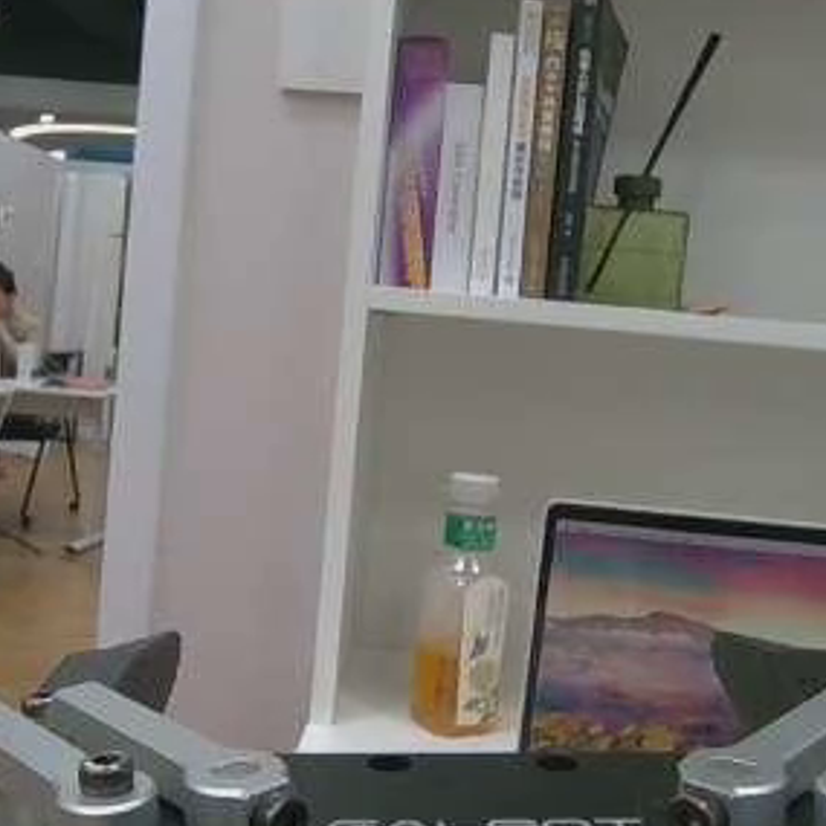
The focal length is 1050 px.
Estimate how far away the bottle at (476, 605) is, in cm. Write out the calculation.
Physical span ≈ 6.0 cm
Edge pixels: (424, 601), (505, 608)
Apparent span = √((505 − 424)² + (608 − 601)²) = 81 px
Distance = focal length × physical span ÷ apparent span = 1050 × 6.0 ÷ 81 = 77.8 cm
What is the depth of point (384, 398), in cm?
97.2
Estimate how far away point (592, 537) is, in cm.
64.9
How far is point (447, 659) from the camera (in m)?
0.772
